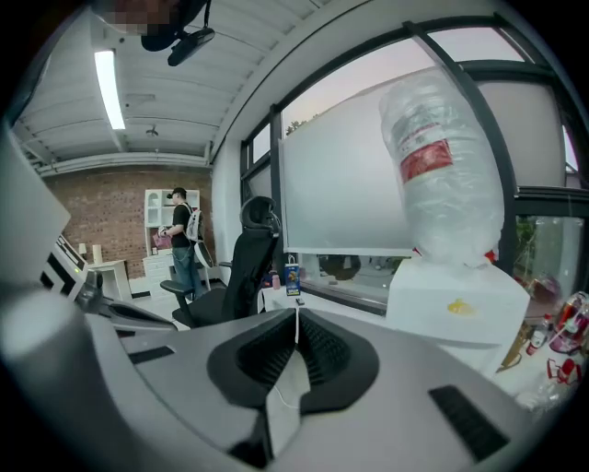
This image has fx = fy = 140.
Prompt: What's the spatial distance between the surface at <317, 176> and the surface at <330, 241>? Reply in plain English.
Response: Around 22 in.

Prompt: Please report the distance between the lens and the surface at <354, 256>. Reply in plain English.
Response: It's about 40 in away.

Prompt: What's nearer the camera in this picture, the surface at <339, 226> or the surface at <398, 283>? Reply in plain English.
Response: The surface at <398, 283> is in front.

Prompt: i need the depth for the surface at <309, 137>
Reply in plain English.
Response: 44 in, roughly.

